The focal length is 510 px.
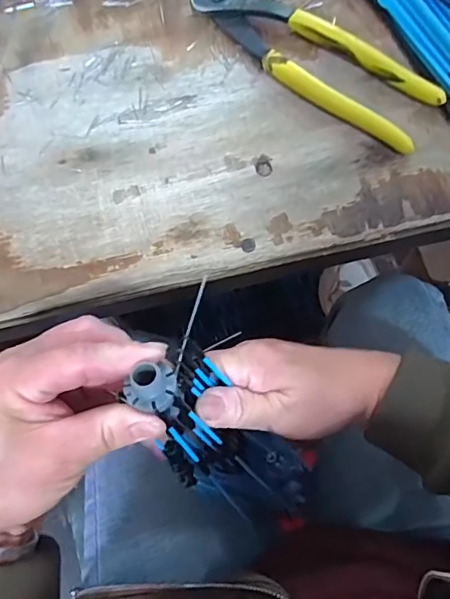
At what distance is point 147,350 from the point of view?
9.15 inches

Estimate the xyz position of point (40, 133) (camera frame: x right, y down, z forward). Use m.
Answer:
(-0.113, -0.102, 0.322)

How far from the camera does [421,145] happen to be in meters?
0.318

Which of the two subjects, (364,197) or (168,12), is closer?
(364,197)

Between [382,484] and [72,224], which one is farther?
[382,484]

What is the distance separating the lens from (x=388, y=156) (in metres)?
0.312

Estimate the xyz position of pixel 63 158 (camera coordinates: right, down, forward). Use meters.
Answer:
(-0.098, -0.085, 0.318)

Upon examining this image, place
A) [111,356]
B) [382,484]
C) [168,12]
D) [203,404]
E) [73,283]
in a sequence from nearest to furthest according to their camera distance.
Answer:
[111,356] < [203,404] < [73,283] < [168,12] < [382,484]

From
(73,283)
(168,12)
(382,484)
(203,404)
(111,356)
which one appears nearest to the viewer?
(111,356)

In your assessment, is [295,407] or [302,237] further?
[302,237]

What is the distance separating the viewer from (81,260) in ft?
0.990

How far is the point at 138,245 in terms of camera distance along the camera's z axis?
30.3 cm

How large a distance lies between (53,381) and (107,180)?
14.1cm

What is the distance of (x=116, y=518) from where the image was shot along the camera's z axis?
39.7cm

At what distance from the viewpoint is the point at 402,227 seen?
0.305m

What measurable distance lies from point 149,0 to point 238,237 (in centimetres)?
17.1

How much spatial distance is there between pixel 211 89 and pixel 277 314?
685 millimetres

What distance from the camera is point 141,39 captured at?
1.096 ft

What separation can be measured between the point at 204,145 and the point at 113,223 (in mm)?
73

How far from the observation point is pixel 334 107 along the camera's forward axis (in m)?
0.314

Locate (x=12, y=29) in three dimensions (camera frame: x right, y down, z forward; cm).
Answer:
(-13.5, -17.1, 33.6)

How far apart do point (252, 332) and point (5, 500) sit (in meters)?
0.789

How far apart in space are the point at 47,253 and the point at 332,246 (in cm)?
16.8
